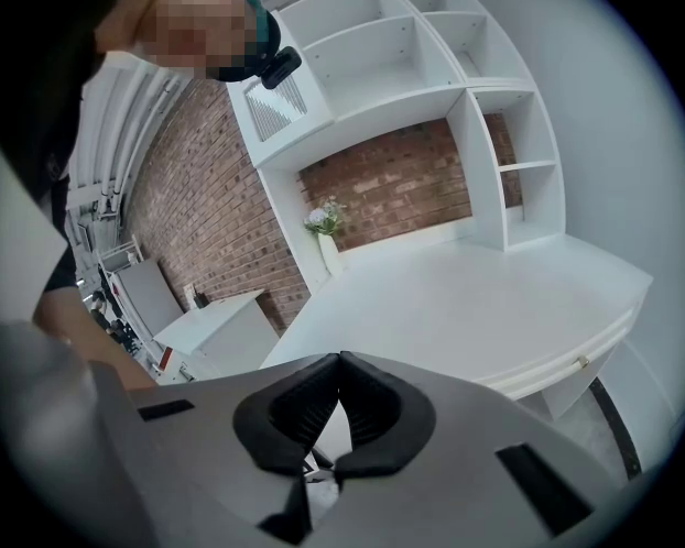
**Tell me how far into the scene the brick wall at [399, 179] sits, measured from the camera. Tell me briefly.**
The camera sees the brick wall at [399, 179] at a depth of 0.639 meters.

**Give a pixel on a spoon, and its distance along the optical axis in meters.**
I don't see any spoon in this image.

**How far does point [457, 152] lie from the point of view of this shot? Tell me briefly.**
Point [457, 152] is at a depth of 0.527 meters.

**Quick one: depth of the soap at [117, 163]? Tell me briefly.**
I can't find the soap in this picture.

